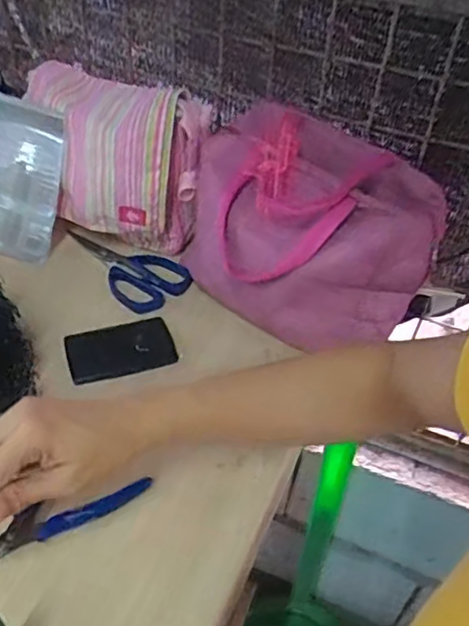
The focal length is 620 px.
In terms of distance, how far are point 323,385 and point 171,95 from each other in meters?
0.341

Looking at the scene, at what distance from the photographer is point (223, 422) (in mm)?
441

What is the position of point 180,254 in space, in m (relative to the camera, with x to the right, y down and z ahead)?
(-0.064, -0.068, 0.732)

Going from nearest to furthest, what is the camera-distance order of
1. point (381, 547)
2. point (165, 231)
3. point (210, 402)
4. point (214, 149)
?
point (210, 402) < point (214, 149) < point (165, 231) < point (381, 547)

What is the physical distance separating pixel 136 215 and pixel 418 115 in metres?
0.317

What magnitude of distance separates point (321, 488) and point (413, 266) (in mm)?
487

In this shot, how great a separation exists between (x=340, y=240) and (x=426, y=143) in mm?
206

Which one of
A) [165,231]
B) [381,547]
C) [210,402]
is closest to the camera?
[210,402]

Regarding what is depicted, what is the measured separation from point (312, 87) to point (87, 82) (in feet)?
0.810

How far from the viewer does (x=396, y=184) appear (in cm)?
58.8

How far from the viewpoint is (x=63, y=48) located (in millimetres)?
756

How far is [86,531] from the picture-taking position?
45.7 cm

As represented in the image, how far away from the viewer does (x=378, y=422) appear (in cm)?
45.8

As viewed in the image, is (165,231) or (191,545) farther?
(165,231)

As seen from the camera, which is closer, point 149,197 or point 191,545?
point 191,545

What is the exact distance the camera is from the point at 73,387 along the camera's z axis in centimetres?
57.2

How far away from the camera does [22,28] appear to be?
752 millimetres

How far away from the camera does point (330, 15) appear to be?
0.634 meters

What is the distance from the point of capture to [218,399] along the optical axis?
44.1 cm

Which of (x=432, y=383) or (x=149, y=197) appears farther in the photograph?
(x=149, y=197)

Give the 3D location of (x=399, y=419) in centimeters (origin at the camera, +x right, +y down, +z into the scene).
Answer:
(12.0, 7.9, 45.5)

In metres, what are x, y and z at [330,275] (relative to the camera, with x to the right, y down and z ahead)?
(0.087, -0.033, 0.569)

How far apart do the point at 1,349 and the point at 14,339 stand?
0.015 metres
